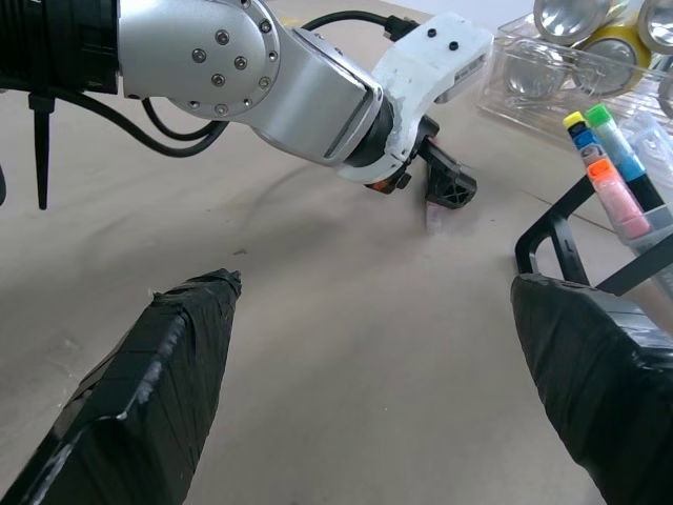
distance from camera to pixel (134, 334)? Tell me briefly.

It's roughly 6.8 cm from the lens.

Which of pixel (212, 134) and pixel (192, 179) is the camera farther from? Tell me briefly.

Probably pixel (192, 179).

Depth of pixel (185, 99) from the viewer? Tell me briefly.

18.0 cm, roughly.

What is the distance between the camera and pixel (571, 338)? Tell me briefly.

Estimated at 7.5 cm.

What's the depth to pixel (513, 117)? Tell me briefly.

41.0 cm or so.

Pixel (212, 134) from pixel (571, 338), distance? Tell me briefly.

Best guess: 24.2 cm.

Depth reading at pixel (442, 175)? Tell me briefly.

Somewhere near 30.6 cm.

